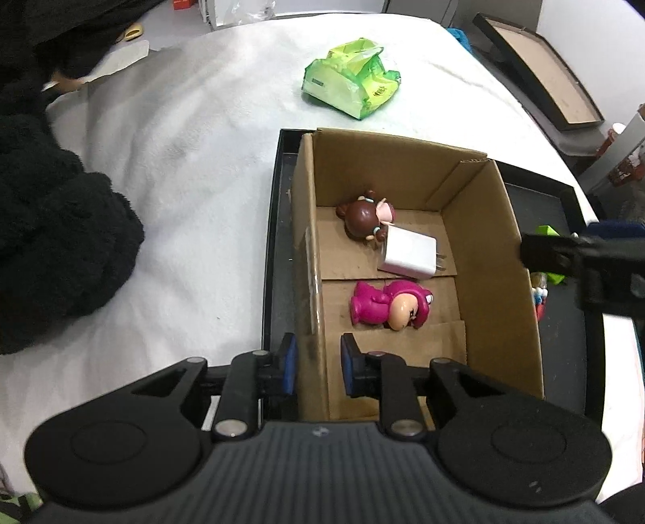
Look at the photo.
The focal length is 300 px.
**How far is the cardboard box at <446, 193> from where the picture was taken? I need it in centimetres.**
25.1 centimetres.

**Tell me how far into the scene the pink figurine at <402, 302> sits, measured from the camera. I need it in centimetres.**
21.8 centimetres.

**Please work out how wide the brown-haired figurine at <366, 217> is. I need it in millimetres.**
45 millimetres.

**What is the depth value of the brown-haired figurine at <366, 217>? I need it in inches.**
9.4 inches.

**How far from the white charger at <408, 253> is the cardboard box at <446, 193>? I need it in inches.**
2.9 inches.

